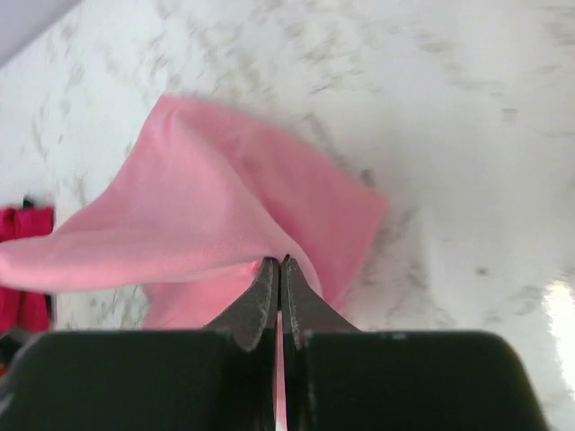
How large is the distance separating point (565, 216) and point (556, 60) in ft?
0.293

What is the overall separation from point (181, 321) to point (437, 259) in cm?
22.2

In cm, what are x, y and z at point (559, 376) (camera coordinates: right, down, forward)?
(15.1, 8.9, 19.3)

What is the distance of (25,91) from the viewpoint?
531 millimetres

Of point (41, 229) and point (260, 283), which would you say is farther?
point (41, 229)

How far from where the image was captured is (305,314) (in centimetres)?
8.6

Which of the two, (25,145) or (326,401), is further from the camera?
(25,145)

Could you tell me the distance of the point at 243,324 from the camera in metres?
0.080

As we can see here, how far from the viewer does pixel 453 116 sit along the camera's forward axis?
22.5 centimetres

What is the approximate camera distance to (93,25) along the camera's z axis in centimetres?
44.3

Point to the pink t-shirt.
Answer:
(207, 224)

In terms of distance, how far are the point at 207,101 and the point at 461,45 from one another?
21.8cm

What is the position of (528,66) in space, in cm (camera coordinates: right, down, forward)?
(14.3, -8.8, 20.5)

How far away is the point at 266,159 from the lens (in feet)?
0.917

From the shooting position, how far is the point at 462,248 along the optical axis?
219 millimetres

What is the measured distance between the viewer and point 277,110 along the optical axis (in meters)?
0.295

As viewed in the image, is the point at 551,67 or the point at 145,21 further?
the point at 145,21

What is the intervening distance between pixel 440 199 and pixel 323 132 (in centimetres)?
10.0
